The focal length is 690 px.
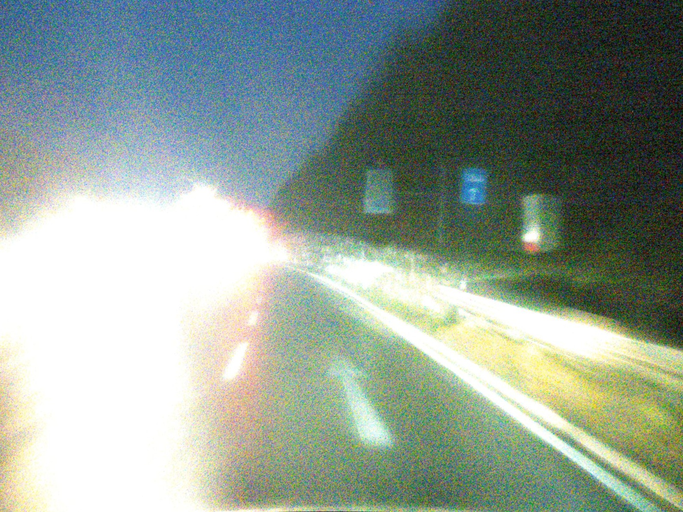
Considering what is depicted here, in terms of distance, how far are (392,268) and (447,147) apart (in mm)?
10184

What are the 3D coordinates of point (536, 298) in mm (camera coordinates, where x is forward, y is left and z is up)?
(13745, -3857, -812)

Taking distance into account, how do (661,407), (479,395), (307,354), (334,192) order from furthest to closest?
(334,192)
(307,354)
(479,395)
(661,407)

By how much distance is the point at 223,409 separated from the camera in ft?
21.5

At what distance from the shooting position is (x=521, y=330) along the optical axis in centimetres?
919

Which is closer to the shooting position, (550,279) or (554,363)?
(554,363)

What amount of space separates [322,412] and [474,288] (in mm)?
8891

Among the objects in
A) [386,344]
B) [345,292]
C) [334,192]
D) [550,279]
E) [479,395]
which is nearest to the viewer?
[479,395]

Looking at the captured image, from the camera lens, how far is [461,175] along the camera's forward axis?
13220 millimetres

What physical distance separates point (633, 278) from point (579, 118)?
6115 millimetres

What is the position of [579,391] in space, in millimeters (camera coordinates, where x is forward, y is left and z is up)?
(6193, -2116, -1147)

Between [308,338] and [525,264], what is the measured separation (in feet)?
19.1

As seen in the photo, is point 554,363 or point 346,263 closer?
point 554,363

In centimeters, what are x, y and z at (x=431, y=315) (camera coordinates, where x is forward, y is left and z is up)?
(1454, -189, -119)

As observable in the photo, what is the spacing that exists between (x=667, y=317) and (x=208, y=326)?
8254 mm

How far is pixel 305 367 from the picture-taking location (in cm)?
898

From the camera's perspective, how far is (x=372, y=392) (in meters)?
7.43

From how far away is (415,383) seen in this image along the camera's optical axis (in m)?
8.03

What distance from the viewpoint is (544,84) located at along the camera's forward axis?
1751 centimetres

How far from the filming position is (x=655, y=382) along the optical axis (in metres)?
5.87

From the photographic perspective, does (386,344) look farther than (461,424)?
Yes

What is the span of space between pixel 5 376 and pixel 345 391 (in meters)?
4.06

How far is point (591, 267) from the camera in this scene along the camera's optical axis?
39.2 feet
